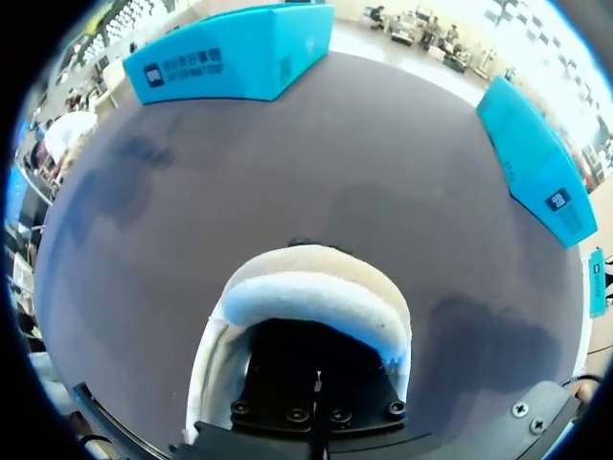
[INFO] the point at (181, 205) distance from lens: 16.6 centimetres
[INFO] measured depth of the point at (332, 222): 17.2 centimetres
[INFO] spatial distance the point at (373, 243) to the point at (181, 205): 18.8 centimetres
[INFO] real distance the point at (332, 222) to the point at (183, 142): 22.1 centimetres
